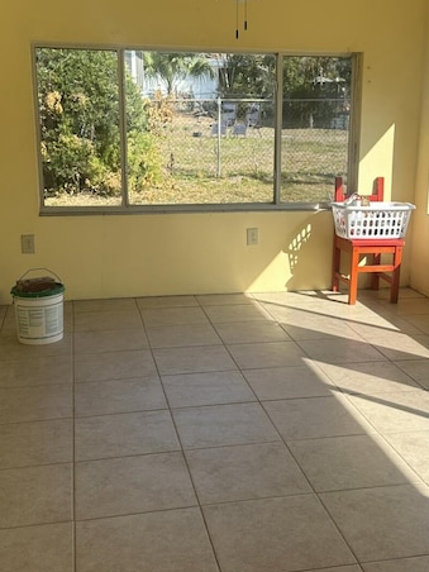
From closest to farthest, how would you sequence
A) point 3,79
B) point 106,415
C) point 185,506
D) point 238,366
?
point 185,506 → point 106,415 → point 238,366 → point 3,79

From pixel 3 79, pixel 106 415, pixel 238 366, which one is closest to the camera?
pixel 106 415

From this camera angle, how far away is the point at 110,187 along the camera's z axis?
514cm

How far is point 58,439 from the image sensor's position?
10.5ft

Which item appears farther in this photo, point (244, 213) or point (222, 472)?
point (244, 213)

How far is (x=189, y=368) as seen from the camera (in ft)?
13.2

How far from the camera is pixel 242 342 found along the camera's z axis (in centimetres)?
444

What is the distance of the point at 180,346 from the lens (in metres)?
4.37

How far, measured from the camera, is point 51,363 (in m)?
4.08

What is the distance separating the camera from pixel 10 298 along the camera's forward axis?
513cm

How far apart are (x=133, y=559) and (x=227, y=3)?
393 cm

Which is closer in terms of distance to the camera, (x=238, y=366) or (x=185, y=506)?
(x=185, y=506)

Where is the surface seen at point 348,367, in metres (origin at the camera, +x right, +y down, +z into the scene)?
(0.77, 0.47, 4.03)

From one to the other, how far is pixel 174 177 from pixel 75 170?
0.72m

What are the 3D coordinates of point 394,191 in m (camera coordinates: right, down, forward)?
(1.46, -0.76, 5.62)

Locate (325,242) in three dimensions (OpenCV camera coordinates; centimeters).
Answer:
(89, -35, 555)

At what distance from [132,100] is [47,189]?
88 cm

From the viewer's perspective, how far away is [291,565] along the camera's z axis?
92.0 inches

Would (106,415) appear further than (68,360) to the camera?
No

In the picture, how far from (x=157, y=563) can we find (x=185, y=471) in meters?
0.59

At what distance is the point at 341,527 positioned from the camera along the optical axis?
2.54 meters

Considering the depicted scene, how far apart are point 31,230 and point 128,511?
2861mm

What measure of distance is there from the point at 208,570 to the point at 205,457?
28.9 inches
